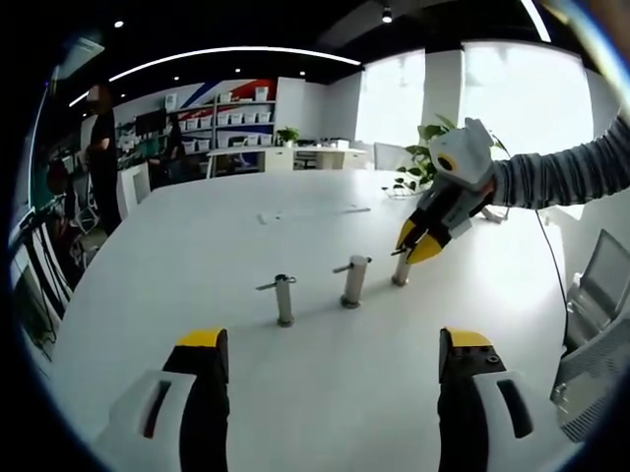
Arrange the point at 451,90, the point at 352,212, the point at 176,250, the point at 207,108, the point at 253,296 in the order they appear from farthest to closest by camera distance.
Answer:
the point at 207,108 > the point at 451,90 > the point at 352,212 > the point at 176,250 > the point at 253,296

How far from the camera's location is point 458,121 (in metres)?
1.936

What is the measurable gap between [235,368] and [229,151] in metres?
3.256

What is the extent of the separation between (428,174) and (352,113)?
4.356m

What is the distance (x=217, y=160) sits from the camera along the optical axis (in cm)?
393.0

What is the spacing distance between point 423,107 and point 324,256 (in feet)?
10.131

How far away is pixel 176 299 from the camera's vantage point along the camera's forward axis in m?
0.217

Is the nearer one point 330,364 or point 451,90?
point 330,364

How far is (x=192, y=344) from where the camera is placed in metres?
0.072

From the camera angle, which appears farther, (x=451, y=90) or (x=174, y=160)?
(x=174, y=160)

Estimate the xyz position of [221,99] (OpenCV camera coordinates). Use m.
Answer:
(-2.623, -3.473, 3.759)

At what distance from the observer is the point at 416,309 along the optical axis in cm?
24.7

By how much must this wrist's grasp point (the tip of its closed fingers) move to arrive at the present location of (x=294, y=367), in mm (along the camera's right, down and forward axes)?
(-35, 60, 53)

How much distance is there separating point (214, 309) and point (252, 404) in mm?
129

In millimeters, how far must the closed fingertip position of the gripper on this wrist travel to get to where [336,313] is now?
125

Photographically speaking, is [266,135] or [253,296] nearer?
[253,296]

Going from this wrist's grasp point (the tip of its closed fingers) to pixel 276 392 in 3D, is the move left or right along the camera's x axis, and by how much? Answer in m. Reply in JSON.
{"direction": "left", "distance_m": 0.049}

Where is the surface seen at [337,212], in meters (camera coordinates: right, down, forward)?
(0.022, -0.071, 0.527)

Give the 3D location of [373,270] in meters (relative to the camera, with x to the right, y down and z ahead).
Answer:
(0.070, 0.047, 0.318)

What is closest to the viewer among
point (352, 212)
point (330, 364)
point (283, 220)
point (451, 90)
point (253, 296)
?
point (330, 364)

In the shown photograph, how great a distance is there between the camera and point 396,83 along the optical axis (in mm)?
2832

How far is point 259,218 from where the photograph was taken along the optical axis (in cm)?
46.3

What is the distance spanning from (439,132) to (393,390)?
0.838 metres

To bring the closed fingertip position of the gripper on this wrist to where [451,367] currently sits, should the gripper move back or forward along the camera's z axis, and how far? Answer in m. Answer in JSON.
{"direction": "back", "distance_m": 0.051}

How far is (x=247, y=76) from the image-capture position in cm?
388.9

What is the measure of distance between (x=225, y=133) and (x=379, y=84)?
3.711m

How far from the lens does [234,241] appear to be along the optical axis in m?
0.363
